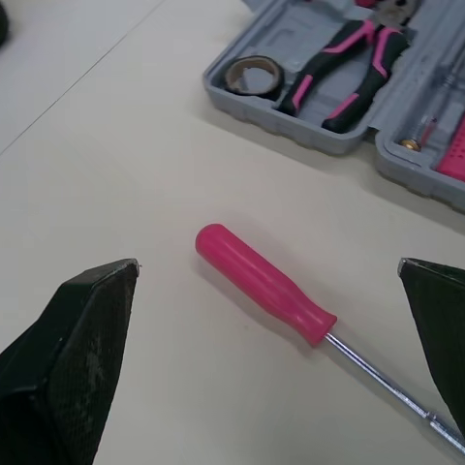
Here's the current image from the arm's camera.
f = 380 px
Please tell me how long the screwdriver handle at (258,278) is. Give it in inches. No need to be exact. 3
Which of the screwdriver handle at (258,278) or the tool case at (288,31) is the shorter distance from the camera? screwdriver handle
